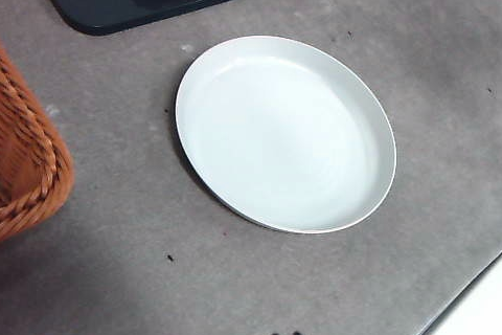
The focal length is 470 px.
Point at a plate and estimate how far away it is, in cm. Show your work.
Location: (286, 133)
Opposite edges: (191, 65), (378, 205)
Apparent size = sqrt((378 - 191)**2 + (205 - 65)**2) = 234 px
True size ~ 18.8 cm
Distance from the camera = focal length * true size / apparent size = 470 * 18.8 / 234 = 37.8 cm
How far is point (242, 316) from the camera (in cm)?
32.8
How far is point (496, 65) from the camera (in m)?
0.541
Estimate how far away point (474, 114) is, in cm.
49.5
